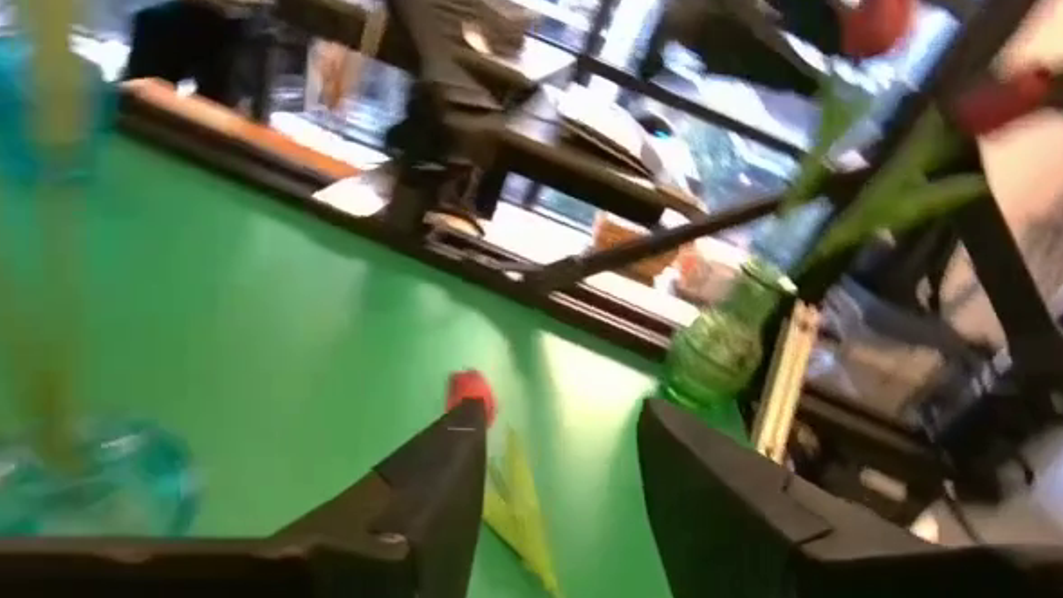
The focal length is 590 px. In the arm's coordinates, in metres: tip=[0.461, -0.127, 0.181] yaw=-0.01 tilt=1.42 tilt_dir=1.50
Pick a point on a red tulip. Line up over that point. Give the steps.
Red tulip: at (876, 22)
Where the gripper would land: below the picture
Error right in the picture ≈ 0.171 m
Error up in the picture ≈ 0.305 m
Picture right, in the arm's axes = (cos(yaw), sin(yaw)) = (cos(-0.01), sin(-0.01)) = (1.000, -0.010)
Picture up, in the arm's axes = (-sin(yaw), cos(yaw)) = (0.010, 1.000)
Move = error right × picture right + error up × picture up = 0.171 × (1.000, -0.010) + 0.305 × (0.010, 1.000) = (0.174, 0.303) m
New position = tip + move = (0.461, -0.127) + (0.174, 0.303) = (0.635, 0.176) m
Distance to move = √(0.174² + 0.303²) = 0.349 m
Lined up before moving (within 0.02 m)? 0.349 ≥ 0.02, so no
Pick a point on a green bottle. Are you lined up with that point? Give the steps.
Green bottle: at (715, 349)
Where the gripper would land: below the picture
Error right in the picture ≈ 0.221 m
Error up in the picture ≈ 0.335 m
Picture right, in the arm's axes = (cos(yaw), sin(yaw)) = (cos(-0.01), sin(-0.01)) = (1.000, -0.010)
Picture up, in the arm's axes = (-sin(yaw), cos(yaw)) = (0.010, 1.000)
Move = error right × picture right + error up × picture up = 0.221 × (1.000, -0.010) + 0.335 × (0.010, 1.000) = (0.224, 0.333) m
New position = tip + move = (0.461, -0.127) + (0.224, 0.333) = (0.685, 0.206) m
Distance to move = √(0.224² + 0.333²) = 0.401 m
Lined up (within 0.02 m)? 0.401 ≥ 0.02, so no
